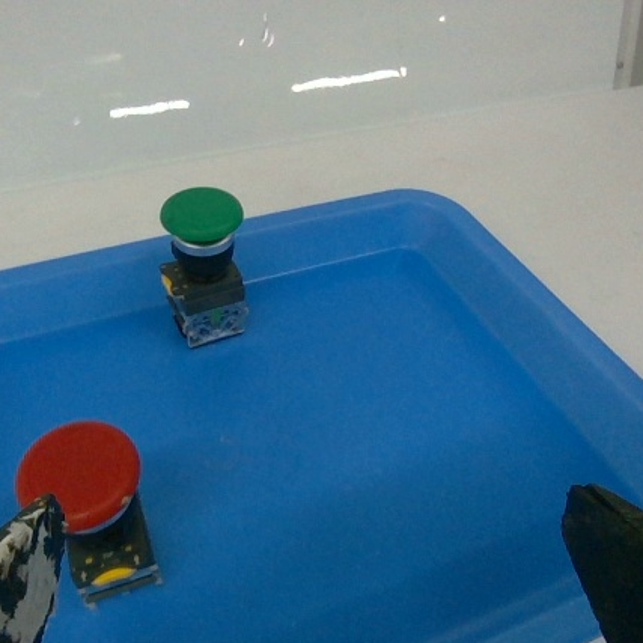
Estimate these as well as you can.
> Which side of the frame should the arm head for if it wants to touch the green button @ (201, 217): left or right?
Left.
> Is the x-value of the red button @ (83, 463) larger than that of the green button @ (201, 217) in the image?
No.
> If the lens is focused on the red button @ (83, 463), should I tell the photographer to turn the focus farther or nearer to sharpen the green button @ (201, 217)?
Farther.
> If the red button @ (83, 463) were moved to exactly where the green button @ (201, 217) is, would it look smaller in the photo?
Yes.
